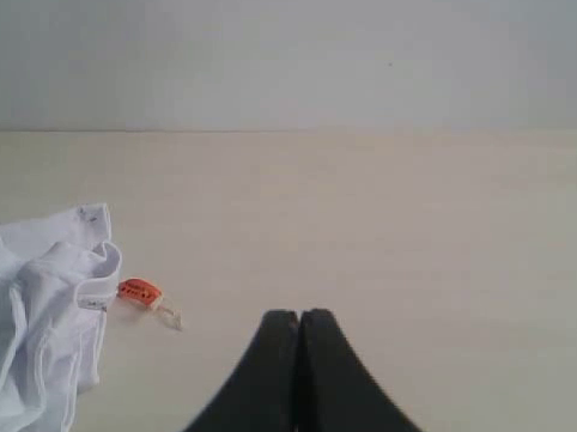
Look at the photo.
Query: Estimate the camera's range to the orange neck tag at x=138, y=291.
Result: I'd estimate 42.8 cm.
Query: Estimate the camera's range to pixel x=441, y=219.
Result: I'd estimate 51.4 cm.
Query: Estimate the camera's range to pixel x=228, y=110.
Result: I'd estimate 67.8 cm.
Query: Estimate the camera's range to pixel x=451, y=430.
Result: I'd estimate 33.1 cm.
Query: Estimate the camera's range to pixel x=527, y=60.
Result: I'd estimate 62.8 cm.
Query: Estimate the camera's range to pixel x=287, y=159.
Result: I'd estimate 61.5 cm.
